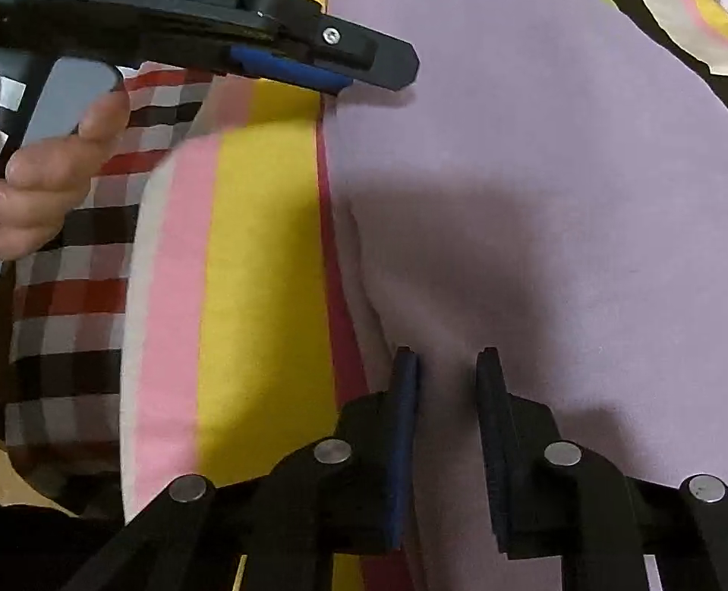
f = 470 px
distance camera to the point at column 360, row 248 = 16 centimeters
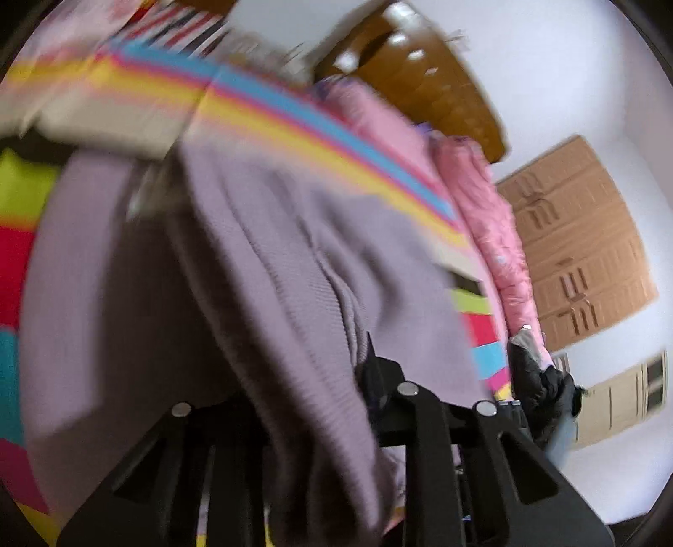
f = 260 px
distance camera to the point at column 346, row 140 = 37 centimeters
